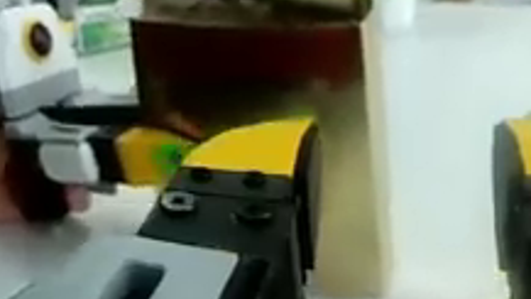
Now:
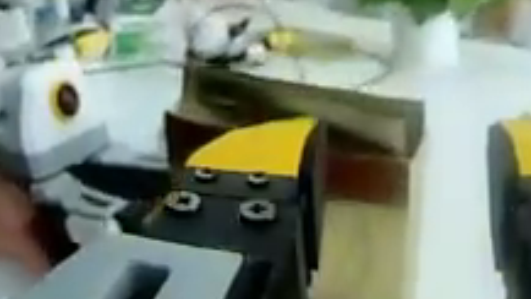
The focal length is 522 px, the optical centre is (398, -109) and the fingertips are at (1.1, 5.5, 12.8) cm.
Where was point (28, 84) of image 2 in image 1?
[1, 23]
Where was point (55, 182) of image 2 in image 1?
[28, 120]
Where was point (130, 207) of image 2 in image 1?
[101, 130]
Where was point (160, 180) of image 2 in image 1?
[131, 112]
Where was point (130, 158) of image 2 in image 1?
[103, 99]
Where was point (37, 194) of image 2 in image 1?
[11, 132]
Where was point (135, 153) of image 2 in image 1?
[107, 94]
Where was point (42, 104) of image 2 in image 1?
[16, 42]
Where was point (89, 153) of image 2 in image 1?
[62, 96]
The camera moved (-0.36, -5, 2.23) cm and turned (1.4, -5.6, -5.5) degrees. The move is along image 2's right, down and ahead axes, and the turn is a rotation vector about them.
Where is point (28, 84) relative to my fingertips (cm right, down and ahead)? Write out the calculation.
In image 1: (1, 23)
Lens distortion: too large to triangulate
Estimated depth ≈ 22.9 cm
Right of the camera ≈ -21.4 cm
Down from the camera ≈ 11.2 cm
From the fingertips = (right, down, depth) - fingertips = (-21.4, 11.2, 22.9) - (1.1, 5.5, 12.8) = (-22.5, 5.7, 10.1) cm
If I closed now, would that point be between the fingertips? no
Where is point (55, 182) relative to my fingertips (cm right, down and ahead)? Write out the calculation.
In image 1: (28, 120)
Lens distortion: too large to triangulate
Estimated depth ≈ 21.6 cm
Right of the camera ≈ -19.8 cm
Down from the camera ≈ 16.8 cm
From the fingertips = (right, down, depth) - fingertips = (-19.8, 16.8, 21.6) - (1.1, 5.5, 12.8) = (-20.9, 11.3, 8.8) cm
If I closed now, would that point be between the fingertips? no
